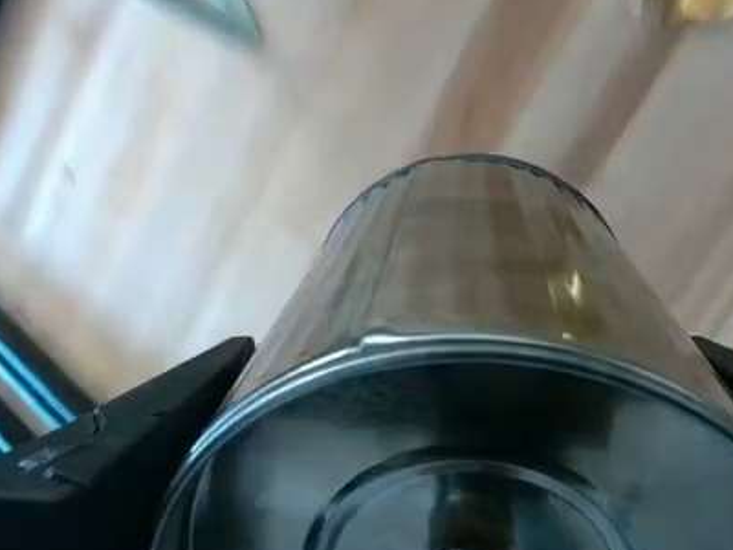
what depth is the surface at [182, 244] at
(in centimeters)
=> The depth is 36.4 centimeters.
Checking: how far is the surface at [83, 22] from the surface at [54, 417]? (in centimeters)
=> Estimated: 25.3 centimeters.
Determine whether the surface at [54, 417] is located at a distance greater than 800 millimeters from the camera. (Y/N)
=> N
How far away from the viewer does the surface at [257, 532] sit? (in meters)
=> Its depth is about 0.083 meters.
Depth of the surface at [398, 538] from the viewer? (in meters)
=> Close to 0.080 meters.
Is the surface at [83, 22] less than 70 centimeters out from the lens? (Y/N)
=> Y
